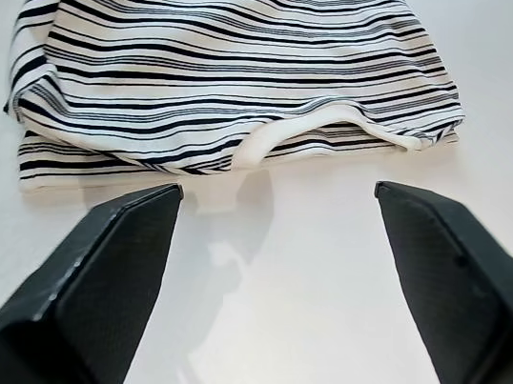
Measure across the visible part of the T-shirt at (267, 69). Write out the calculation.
Actual size ≈ 34.3 cm
Edges: (10, 69), (445, 69)
Size in the image = 445 - 10 = 435 px
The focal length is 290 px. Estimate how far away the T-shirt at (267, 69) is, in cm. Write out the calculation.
Distance = focal length * actual size / size in the image = 290 * 34.3 / 435 = 22.9 cm
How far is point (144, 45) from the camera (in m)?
0.182
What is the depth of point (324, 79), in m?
0.234
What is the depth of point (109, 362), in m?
0.062
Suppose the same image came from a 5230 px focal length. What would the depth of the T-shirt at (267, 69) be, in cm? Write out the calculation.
Distance = focal length * actual size / size in the image = 5230 * 34.3 / 435 = 412.4 cm
